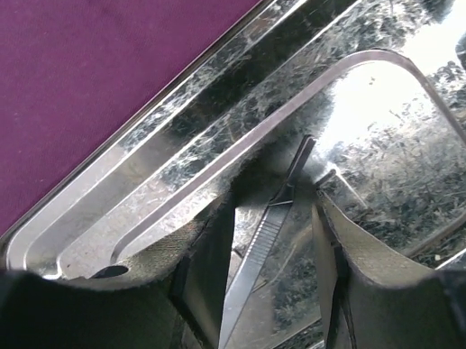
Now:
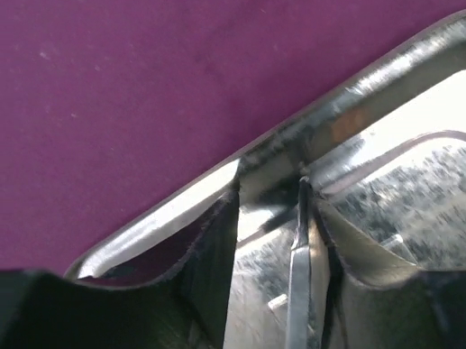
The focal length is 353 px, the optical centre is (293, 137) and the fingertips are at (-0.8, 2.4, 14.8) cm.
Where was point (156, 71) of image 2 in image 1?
[48, 20]
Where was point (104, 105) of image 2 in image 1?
out of view
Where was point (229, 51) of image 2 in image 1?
out of view
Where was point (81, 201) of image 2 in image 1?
out of view
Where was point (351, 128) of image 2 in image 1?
[273, 61]
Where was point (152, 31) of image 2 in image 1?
out of view
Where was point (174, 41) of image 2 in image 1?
out of view
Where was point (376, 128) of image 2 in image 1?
[298, 58]
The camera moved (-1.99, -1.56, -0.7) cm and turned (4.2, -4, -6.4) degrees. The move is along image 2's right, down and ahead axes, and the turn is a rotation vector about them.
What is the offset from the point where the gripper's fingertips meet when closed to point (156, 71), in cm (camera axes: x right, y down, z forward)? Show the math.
Match in image 1: (48, 20)
Lens distortion: small
Corrected for the turn = (48, 20) rotated by (-4.2, 4, 6.4) degrees = (100, 29)
Disparity in x = 100 − 156 = -56 px
Pixels from centre = 100 − 293 = -193 px
Depth = (focal length × move right − pixels from centre × move ahead) / disparity = (353 × (-1.99) − (-193) × (-0.7)) / (-56) = (-702.47 − 135.1) / (-56) = -837.57 / (-56) = 15.0 cm
Right of the camera = (x − centre x) × depth / focal length = (156 − 293) × 15.0 / 353 = -5.8 cm
Down from the camera = (y − centre y) × depth / focal length = (71 − 137) × 15.0 / 353 = -2.8 cm
Offset = (right, down, depth) − fingertips = (-5.8, -2.8, 15.0) − (-0.8, 2.4, 14.8) = (-5.0, -5.2, 0.2) cm
Is that point where the fingertips would close? no
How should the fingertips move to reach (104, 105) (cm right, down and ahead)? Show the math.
Match in image 1: out of view, so can't triangulate
Estimated depth ≈ 14.8 cm
Right of the camera = (x − centre x) × depth / focal length = (104 − 293) × 14.8 / 353 = -7.9 cm
Down from the camera = (y − centre y) × depth / focal length = (105 − 137) × 14.8 / 353 = -1.3 cm
Offset = (right, down, depth) − fingertips = (-7.9, -1.3, 14.8) − (-0.8, 2.4, 14.8) = (-7.1, -3.7, 0.0) cm
Is that point where the fingertips would close? no
